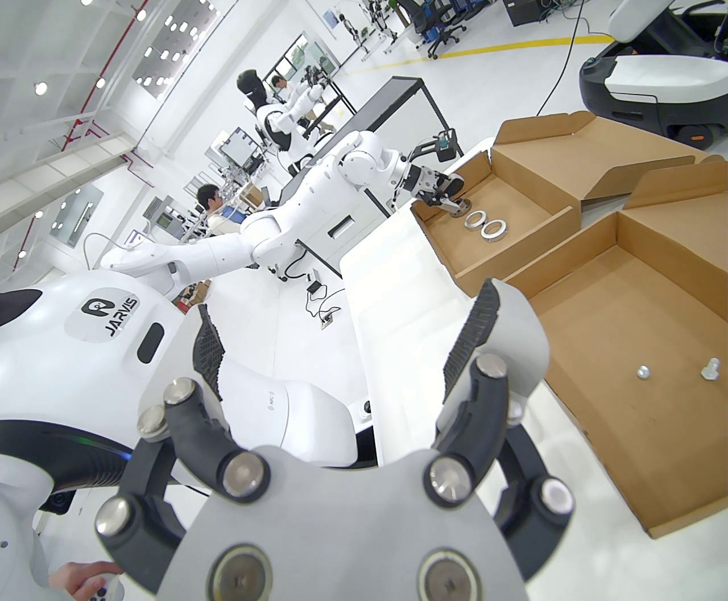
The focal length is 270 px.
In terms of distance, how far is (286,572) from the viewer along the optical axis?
44mm

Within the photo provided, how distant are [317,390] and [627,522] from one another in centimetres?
51.1

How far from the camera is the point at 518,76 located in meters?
2.213

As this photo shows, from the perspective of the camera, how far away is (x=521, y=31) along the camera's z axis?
2581mm

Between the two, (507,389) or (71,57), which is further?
(71,57)

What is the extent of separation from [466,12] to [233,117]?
410.4cm

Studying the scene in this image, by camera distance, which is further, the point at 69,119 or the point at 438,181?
the point at 69,119

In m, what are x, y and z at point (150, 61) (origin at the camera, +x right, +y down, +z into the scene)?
(-3.504, -4.059, 4.504)

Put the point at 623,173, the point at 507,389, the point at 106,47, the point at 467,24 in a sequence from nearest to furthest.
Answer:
1. the point at 507,389
2. the point at 623,173
3. the point at 467,24
4. the point at 106,47

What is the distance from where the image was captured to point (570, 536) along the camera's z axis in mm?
263

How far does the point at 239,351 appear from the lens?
3292mm

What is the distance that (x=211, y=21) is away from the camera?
13.806 feet

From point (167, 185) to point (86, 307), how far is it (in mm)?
6611

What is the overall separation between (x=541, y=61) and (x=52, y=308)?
3.288 metres

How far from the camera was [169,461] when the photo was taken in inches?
3.03

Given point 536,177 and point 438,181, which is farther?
point 438,181

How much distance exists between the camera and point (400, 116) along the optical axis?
2.910 ft

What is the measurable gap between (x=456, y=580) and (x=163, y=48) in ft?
22.597

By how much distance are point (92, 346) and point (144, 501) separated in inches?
13.81

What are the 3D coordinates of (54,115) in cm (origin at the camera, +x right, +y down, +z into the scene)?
(-476.9, -285.5, 401.3)

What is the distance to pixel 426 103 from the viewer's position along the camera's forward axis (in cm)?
89.3

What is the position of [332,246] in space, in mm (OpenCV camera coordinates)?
(-79, -185, 1132)

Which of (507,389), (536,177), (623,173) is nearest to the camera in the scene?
(507,389)
